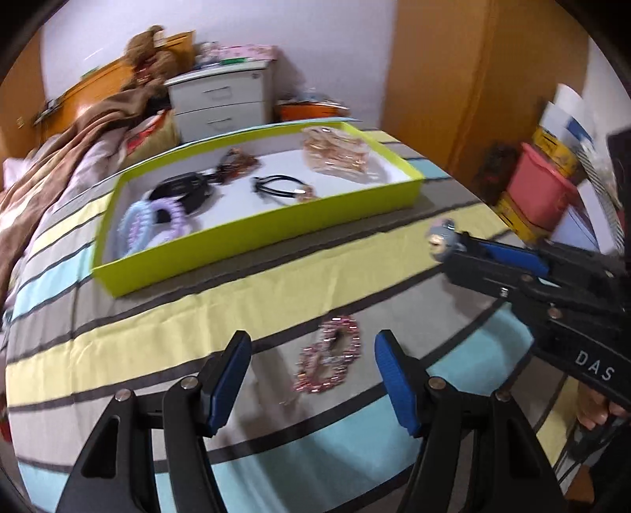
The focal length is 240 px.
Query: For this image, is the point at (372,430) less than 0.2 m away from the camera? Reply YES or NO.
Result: YES
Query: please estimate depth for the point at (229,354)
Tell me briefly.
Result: Somewhere near 0.093 m.
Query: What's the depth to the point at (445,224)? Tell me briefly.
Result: About 0.118 m.
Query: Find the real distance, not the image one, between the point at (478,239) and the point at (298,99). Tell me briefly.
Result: approx 1.256 m
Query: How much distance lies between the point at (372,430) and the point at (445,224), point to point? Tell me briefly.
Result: It's about 0.116 m.
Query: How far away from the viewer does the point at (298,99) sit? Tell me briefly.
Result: I'd say 1.017 m.
